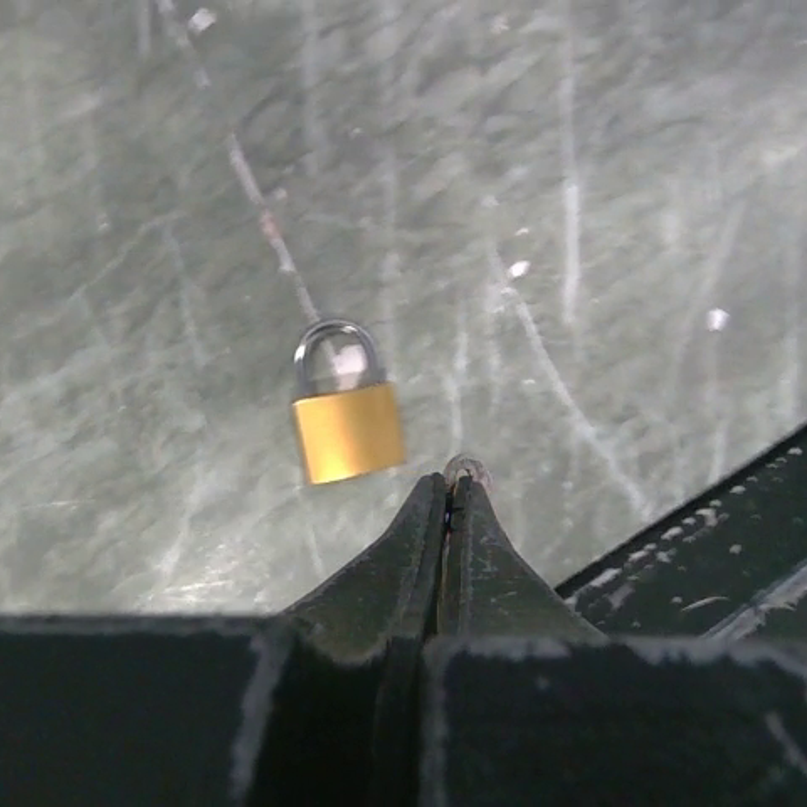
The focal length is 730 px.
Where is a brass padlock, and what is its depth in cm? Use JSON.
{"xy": [347, 421], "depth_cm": 26.2}
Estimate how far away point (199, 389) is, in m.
0.25
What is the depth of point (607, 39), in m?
0.30
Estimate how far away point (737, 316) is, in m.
0.35
